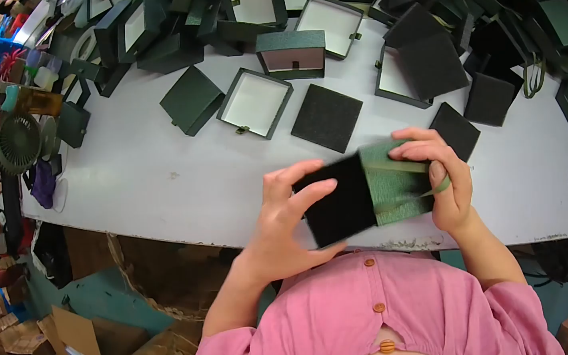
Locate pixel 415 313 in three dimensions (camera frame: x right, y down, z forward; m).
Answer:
(0.128, 0.132, 0.189)

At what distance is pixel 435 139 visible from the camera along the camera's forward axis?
234 mm

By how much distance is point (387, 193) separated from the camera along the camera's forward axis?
25.7cm

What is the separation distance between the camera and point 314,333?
0.648ft

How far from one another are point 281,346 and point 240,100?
1.129 feet

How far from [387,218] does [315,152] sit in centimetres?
14.9

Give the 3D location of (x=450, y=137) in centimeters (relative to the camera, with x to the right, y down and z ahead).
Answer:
(25.6, -6.9, 31.7)

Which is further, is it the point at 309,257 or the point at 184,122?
the point at 184,122

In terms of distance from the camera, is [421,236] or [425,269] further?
[421,236]

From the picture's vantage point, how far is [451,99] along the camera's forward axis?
322mm

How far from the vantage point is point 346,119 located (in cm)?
34.5

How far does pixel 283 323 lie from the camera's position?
23.0cm

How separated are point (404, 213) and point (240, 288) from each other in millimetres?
217

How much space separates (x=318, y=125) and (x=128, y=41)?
361 mm

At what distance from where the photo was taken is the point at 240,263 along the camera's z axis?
0.29 meters

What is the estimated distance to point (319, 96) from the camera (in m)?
0.35

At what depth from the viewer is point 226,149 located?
1.260ft

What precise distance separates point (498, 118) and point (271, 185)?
0.39m

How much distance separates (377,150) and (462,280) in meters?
0.19

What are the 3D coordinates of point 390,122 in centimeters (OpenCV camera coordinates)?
(15.9, -8.7, 34.3)

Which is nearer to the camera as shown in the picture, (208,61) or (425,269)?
(425,269)
